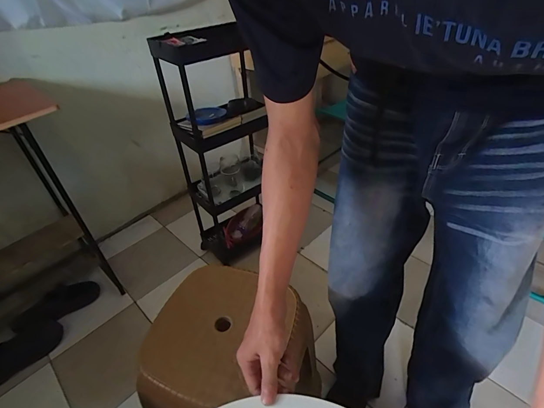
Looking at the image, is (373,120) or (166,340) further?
(166,340)

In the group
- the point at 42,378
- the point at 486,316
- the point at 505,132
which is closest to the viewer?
the point at 505,132

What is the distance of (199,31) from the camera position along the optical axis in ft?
3.05

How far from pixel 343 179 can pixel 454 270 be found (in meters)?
0.25

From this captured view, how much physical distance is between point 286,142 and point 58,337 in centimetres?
109.2

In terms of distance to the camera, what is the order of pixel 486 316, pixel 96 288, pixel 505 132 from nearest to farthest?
pixel 505 132, pixel 486 316, pixel 96 288

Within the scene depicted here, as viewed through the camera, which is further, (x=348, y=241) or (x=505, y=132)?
(x=348, y=241)

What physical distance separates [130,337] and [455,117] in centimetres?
107.0

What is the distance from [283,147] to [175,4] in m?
1.14

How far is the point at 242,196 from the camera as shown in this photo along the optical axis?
1102 mm

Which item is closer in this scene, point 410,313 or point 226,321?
point 226,321

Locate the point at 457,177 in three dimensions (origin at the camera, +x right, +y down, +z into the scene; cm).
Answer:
(27.6, -4.0, 46.5)

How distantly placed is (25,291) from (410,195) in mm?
1277

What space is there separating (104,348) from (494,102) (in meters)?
1.16

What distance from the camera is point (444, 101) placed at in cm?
46.0

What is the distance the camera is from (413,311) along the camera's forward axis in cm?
101.3

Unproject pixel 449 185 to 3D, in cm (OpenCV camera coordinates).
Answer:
(26.8, -2.8, 47.3)

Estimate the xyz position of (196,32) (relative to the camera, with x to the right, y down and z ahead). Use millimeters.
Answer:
(-223, -509, 928)

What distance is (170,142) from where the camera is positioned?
5.930ft

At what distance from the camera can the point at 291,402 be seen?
0.43 metres

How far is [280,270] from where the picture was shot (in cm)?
44.4

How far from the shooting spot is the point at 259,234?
132.1 centimetres

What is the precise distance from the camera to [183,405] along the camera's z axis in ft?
1.60
